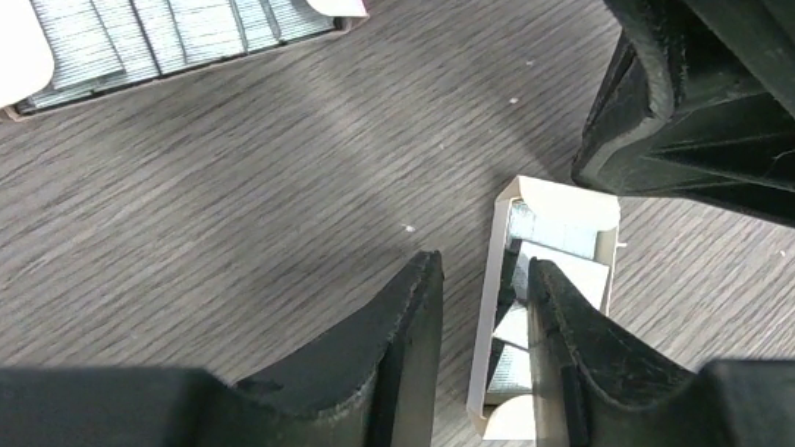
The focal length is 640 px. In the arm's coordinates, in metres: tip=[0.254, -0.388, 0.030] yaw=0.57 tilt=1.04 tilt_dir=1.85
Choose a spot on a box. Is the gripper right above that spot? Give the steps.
Box: pixel (572, 208)
Where the gripper would land: (458, 269)
Gap right in the image ≈ 0.026 m
Gap up in the image ≈ 0.016 m
Image right, in the arm's axes = (cos(yaw), sin(yaw)) = (cos(0.57), sin(0.57)) = (0.842, 0.540)
Image up, in the arm's axes = (-sin(yaw), cos(yaw)) = (-0.540, 0.842)
Move = gap right · image right + gap up · image up = 0.026 · (0.842, 0.540) + 0.016 · (-0.540, 0.842) = (0.013, 0.028) m
Goal = tip + move = (0.254, -0.388) + (0.013, 0.028) = (0.267, -0.360) m
Distance to move = √(0.013² + 0.028²) = 0.031 m
Lined up (within 0.02 m)? 0.031 ≥ 0.02, so no
